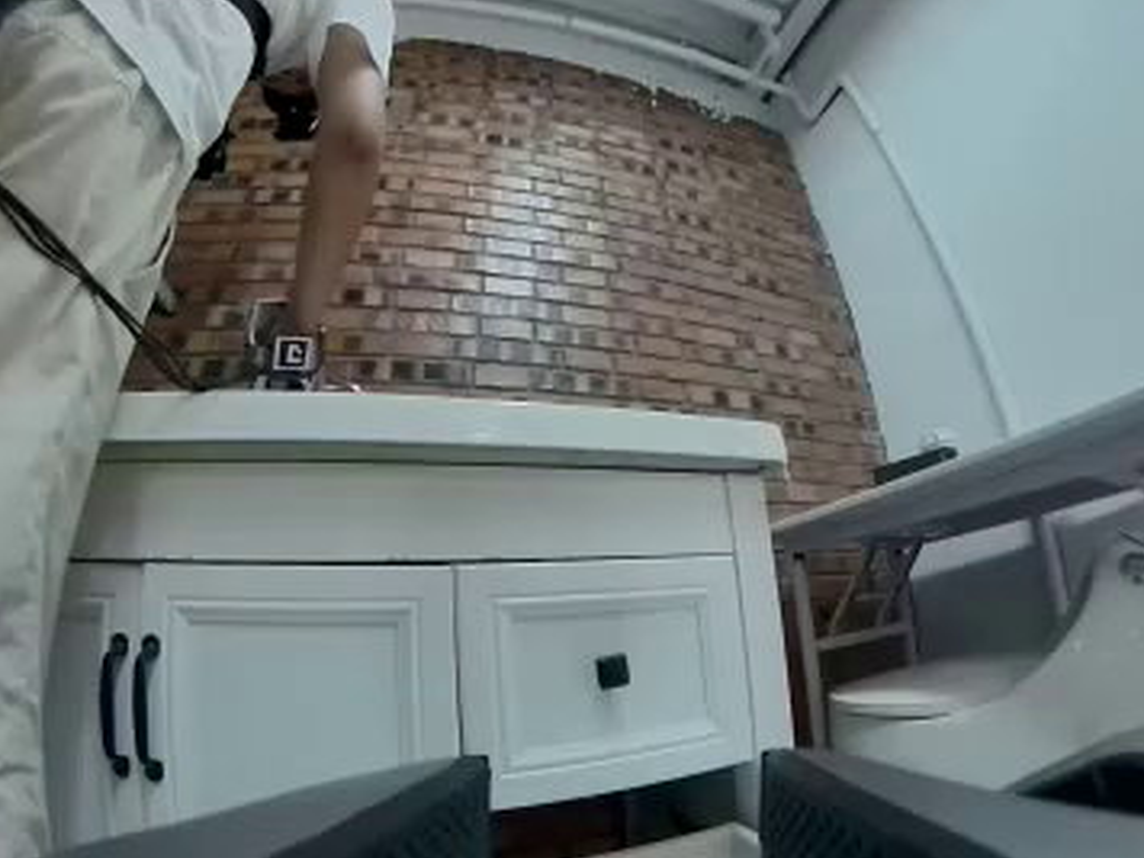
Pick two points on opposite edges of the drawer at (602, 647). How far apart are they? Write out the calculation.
Real span: about 21.2 cm
Edge pixels: (598, 563), (610, 787)
Span in the image = sqrt((610 - 598)^2 + (787 - 563)^2) = 224 px
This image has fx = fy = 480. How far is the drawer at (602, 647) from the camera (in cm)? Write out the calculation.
Distance from the camera = focal length * real span / span in the image = 480 * 21.2 / 224 = 45.4 cm
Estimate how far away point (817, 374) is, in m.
1.193
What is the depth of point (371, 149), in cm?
46.0
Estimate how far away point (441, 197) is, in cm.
100.6
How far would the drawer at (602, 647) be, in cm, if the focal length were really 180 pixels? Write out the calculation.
Distance from the camera = focal length * real span / span in the image = 180 * 21.2 / 224 = 17.0 cm
